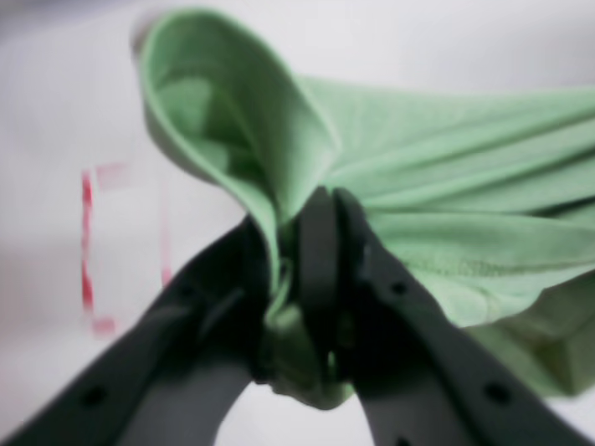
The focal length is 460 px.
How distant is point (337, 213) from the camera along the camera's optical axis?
0.355 feet

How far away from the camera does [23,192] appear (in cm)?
46.3

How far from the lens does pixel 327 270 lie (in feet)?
0.304

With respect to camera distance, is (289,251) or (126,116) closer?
(289,251)

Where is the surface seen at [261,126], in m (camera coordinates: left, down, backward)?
(0.009, -0.024, -0.116)

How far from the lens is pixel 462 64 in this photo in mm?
403

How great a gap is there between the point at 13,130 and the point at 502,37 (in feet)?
1.639

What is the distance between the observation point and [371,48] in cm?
43.4

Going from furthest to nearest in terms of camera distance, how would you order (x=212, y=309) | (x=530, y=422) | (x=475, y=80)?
(x=475, y=80)
(x=212, y=309)
(x=530, y=422)

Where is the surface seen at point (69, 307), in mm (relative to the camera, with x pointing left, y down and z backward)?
(204, 76, -403)

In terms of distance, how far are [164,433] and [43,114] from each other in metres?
0.521

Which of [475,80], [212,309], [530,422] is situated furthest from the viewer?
[475,80]

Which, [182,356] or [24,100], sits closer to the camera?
[182,356]

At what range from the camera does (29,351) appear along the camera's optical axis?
397mm

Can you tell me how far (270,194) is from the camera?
0.371 feet

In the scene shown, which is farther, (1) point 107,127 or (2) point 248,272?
(1) point 107,127

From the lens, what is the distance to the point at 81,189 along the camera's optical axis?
17.63 inches

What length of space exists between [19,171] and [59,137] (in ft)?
0.176

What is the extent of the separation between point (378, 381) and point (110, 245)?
1.244 ft

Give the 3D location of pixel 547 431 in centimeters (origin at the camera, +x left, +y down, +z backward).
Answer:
(-3.1, 2.6, -5.5)

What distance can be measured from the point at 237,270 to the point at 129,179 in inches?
14.89

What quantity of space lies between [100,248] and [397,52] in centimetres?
32.7

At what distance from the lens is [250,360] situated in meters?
0.100
